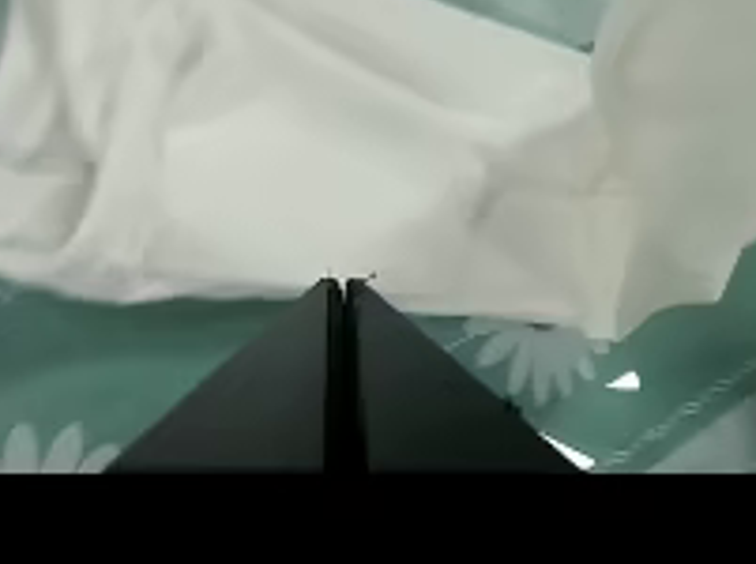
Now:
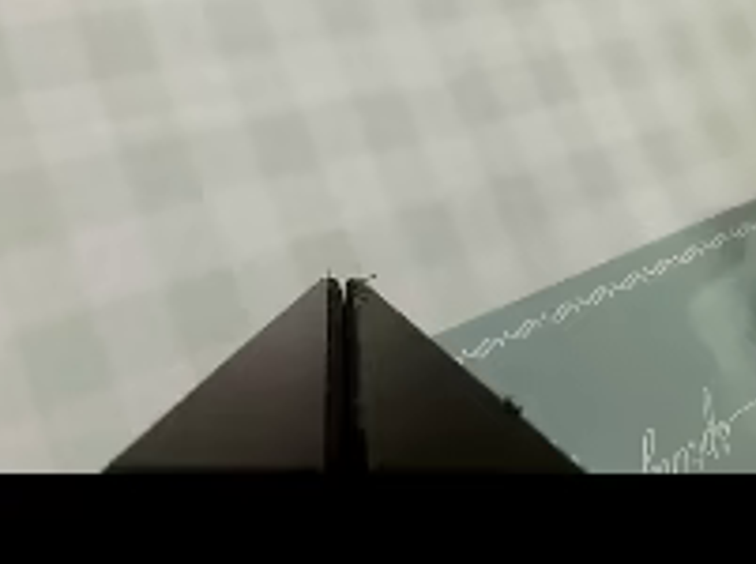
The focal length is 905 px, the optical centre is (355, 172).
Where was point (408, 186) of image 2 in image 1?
out of view
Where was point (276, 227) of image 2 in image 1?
out of view
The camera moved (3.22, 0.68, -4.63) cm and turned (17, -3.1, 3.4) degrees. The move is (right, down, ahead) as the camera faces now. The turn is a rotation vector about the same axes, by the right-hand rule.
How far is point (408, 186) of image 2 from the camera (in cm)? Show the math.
In image 1: out of view, so can't triangulate
Estimated depth ≈ 55.6 cm
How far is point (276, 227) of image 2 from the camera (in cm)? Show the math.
In image 1: out of view, so can't triangulate
Estimated depth ≈ 50.3 cm
